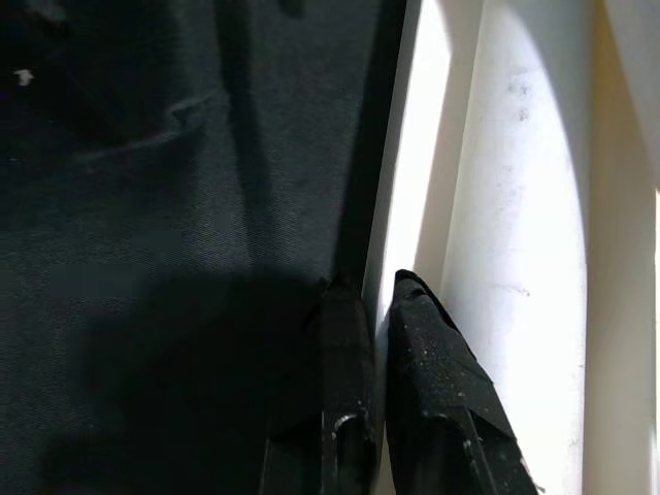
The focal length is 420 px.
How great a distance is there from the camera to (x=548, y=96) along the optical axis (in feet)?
0.34

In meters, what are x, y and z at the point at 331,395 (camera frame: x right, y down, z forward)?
(0.000, 0.022, 0.062)

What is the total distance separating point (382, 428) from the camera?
0.07 metres

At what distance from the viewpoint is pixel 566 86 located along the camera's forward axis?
0.347 feet

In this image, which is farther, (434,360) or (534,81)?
(534,81)

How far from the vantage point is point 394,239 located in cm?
9.4

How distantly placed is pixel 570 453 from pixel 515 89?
8.4 cm

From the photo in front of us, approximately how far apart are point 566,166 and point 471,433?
72 mm

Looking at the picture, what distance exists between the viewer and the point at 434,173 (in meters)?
0.10

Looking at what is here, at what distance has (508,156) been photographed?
0.337 ft

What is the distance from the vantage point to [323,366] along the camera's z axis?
0.07 m

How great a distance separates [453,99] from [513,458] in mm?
86

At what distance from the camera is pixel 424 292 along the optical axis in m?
0.09

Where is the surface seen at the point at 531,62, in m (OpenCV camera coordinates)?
(0.051, -0.046, 0.107)

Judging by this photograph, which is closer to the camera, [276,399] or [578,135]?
[276,399]

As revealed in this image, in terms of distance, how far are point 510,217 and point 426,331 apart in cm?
4.1

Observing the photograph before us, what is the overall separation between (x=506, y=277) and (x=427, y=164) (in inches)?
1.28

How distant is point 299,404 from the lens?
63 mm

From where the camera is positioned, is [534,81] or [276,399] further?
[534,81]

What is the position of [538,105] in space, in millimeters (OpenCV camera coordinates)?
(51, -34, 105)
